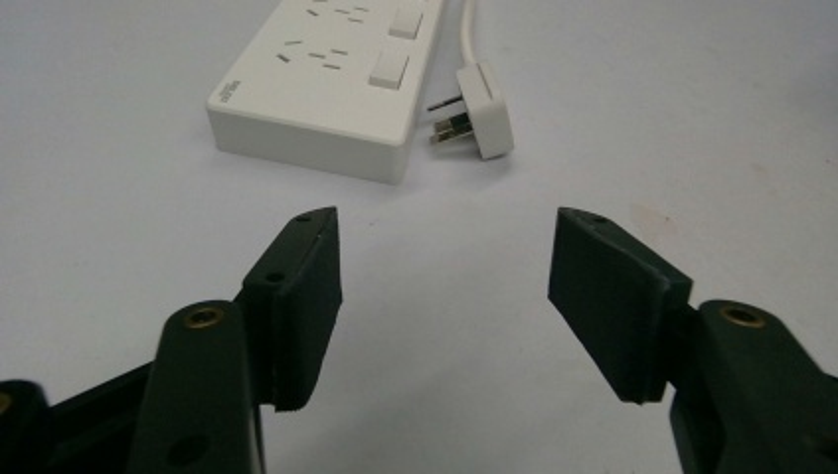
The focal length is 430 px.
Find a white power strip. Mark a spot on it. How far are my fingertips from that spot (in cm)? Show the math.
Where the fingertips would meet: pixel (455, 265), depth ≈ 11.4 cm
White power strip: pixel (313, 103), depth ≈ 18.6 cm
Ahead = object depth - fingertip depth = 18.6 - 11.4 = 7.2 cm
Right of the fingertips ≈ -5.6 cm
Down from the fingertips ≈ -6.6 cm
Distance = √(ahead² + right² + down²) = √(7.2² + (-5.6)² + (-6.6)²) = 11.3 cm
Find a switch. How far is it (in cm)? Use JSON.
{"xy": [388, 72], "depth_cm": 19.9}
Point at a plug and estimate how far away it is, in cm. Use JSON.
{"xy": [485, 121], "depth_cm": 18.8}
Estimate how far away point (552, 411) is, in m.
0.144
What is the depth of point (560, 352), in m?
0.156
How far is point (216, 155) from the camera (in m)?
0.194
